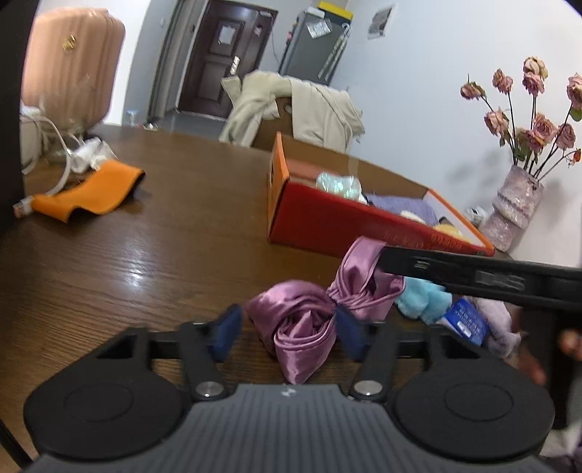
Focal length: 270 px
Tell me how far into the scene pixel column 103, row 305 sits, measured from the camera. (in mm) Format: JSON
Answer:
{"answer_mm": 152}
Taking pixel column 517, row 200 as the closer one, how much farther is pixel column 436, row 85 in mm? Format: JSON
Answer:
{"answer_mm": 496}
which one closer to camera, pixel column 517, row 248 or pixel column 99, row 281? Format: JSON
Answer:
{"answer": "pixel column 99, row 281"}
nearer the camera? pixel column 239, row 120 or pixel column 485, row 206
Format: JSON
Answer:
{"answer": "pixel column 485, row 206"}
